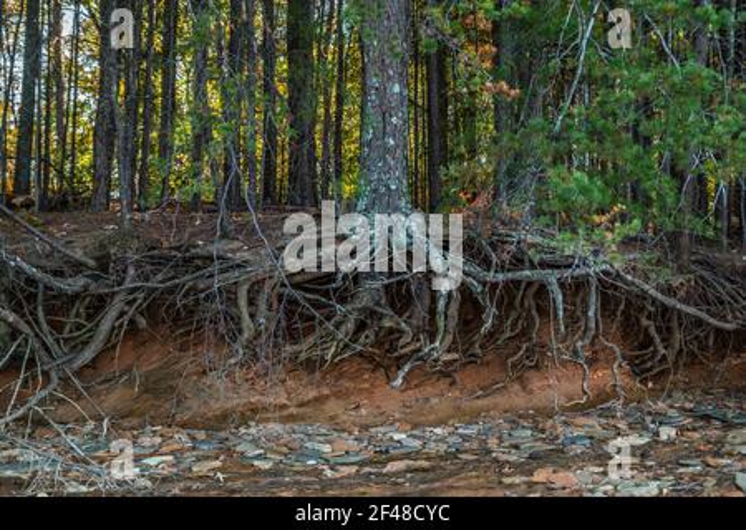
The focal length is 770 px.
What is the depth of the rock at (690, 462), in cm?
473.4
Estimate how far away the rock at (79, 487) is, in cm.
436.3
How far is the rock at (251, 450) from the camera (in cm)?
540.6
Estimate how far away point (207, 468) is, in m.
4.930
